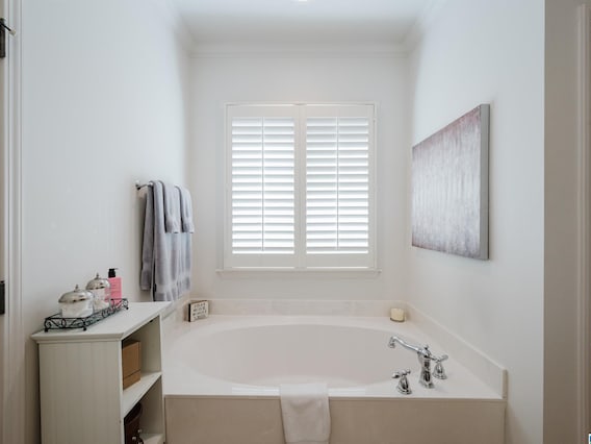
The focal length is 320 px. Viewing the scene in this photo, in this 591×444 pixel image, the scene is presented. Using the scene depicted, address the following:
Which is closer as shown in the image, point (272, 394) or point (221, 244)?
point (272, 394)

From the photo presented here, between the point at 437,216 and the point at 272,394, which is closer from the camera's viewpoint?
the point at 272,394

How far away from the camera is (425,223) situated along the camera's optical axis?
2092 mm

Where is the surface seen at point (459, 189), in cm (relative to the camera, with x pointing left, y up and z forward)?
(-86, 17, 170)

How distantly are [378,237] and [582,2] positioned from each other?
1672 mm

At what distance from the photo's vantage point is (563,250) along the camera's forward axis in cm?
118

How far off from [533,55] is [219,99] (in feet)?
6.57

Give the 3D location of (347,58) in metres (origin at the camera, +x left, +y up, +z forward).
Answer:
(-0.40, 1.28, 2.50)

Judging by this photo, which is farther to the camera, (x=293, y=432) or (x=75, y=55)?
(x=293, y=432)

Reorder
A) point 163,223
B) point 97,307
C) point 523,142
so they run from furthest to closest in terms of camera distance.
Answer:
point 163,223 → point 523,142 → point 97,307

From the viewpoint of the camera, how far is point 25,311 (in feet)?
3.04

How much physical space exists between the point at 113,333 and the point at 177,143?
1586 mm

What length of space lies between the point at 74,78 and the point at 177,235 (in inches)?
38.6

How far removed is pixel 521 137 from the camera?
1306 millimetres

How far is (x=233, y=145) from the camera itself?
97.6 inches

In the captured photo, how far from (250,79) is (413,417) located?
243cm

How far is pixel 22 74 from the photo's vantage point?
0.91m

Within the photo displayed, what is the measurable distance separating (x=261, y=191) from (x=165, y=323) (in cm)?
116

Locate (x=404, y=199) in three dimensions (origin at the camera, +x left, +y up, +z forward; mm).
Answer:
(-856, 178, 2543)

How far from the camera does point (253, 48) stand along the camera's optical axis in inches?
96.5

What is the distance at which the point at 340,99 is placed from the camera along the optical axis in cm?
252

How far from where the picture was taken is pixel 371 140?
2505 mm

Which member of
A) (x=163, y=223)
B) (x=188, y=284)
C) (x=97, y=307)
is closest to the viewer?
(x=97, y=307)
